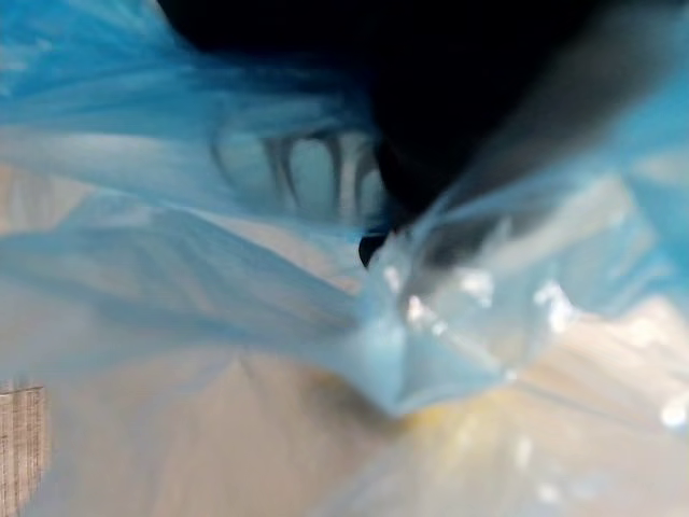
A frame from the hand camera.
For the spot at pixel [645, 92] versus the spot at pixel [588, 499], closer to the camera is the spot at pixel [645, 92].
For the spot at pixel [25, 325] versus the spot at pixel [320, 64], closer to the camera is the spot at pixel [320, 64].
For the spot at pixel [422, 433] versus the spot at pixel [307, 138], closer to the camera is the spot at pixel [307, 138].
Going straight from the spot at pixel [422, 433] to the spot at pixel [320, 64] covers 0.15 metres.
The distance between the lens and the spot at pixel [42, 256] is 0.14 metres.
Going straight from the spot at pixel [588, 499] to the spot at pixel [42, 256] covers 0.23 metres.
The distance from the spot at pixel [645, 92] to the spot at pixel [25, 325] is 0.20 metres.
